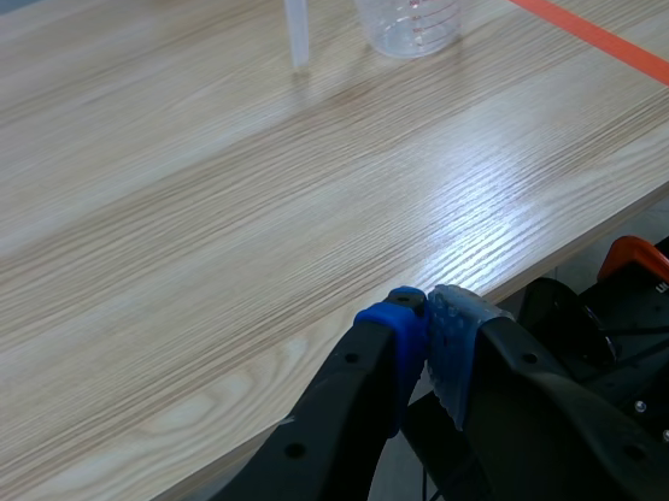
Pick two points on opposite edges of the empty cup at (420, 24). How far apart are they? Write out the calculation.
True size ≈ 7.2 cm
Endpoints: (362, 24), (459, 24)
Size in pixels = 459 - 362 = 97 px
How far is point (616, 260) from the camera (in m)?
0.501
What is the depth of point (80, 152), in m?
0.355
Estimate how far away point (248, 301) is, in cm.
25.6
